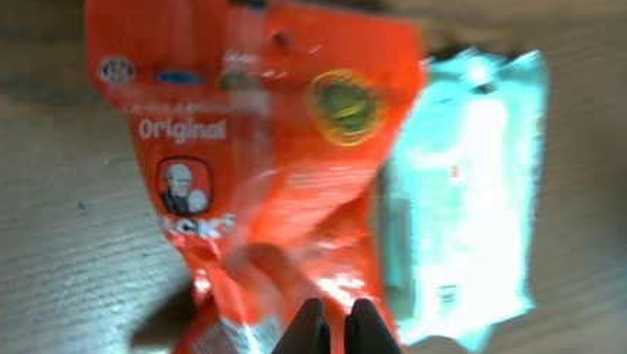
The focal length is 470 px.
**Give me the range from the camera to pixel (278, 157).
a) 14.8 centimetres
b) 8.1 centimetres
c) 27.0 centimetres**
a

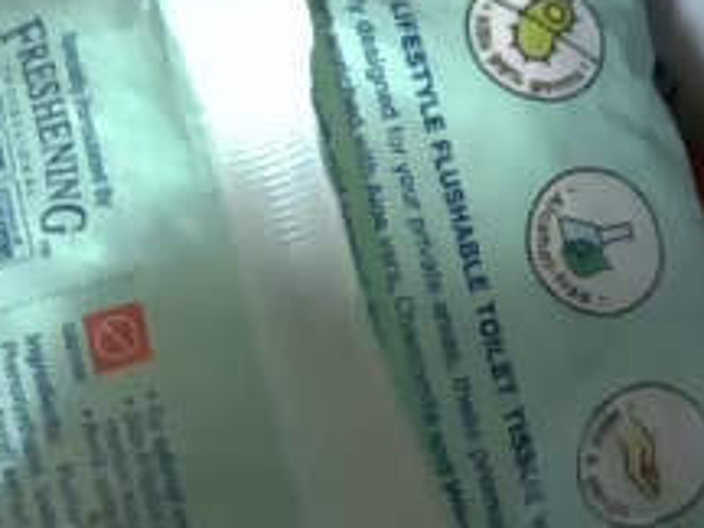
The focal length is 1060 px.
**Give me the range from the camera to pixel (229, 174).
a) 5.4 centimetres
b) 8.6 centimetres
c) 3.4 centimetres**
b

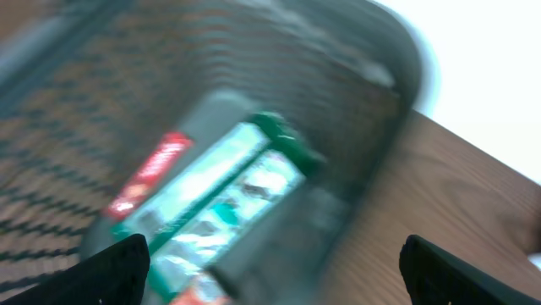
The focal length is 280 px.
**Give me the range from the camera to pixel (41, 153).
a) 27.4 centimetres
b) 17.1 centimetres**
a

